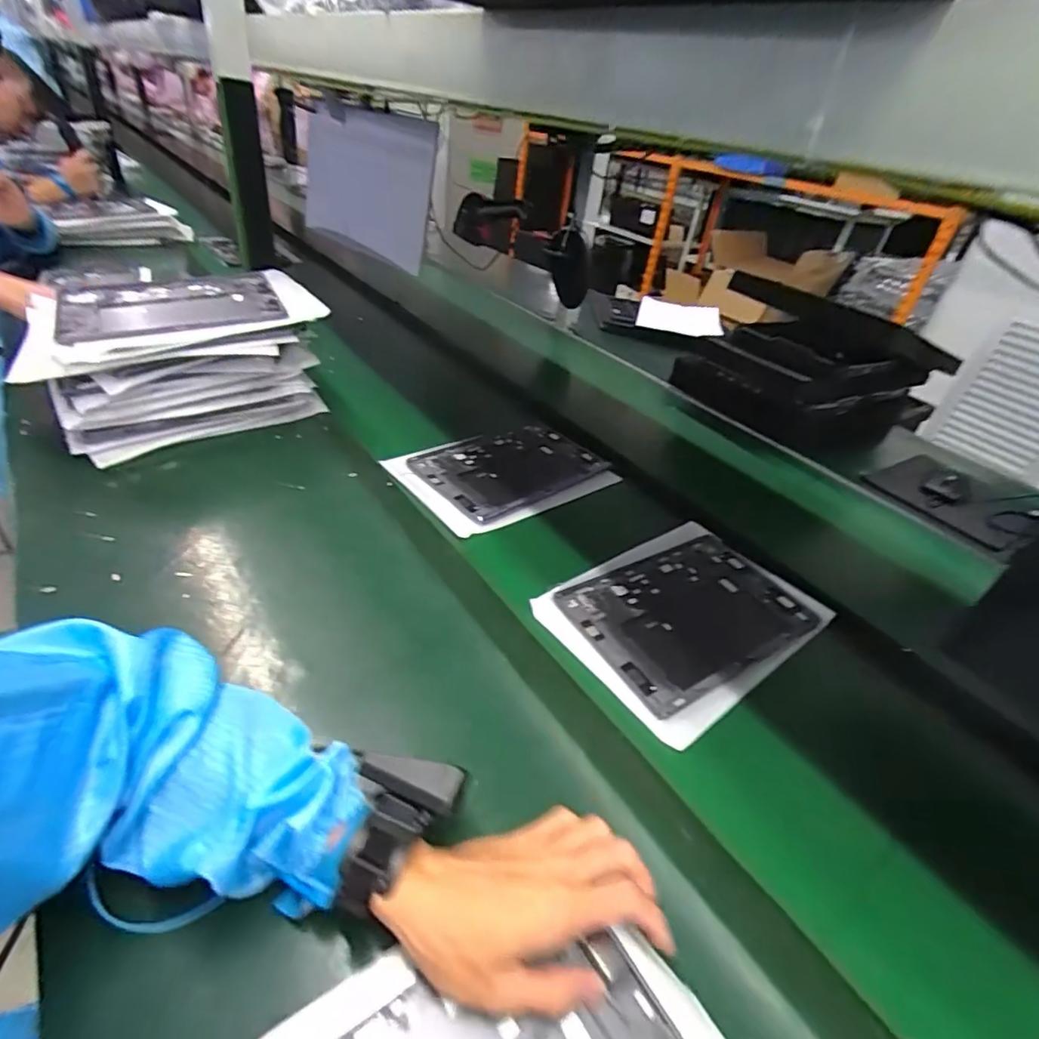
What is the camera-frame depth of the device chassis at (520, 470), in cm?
78.8
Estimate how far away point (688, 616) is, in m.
0.584
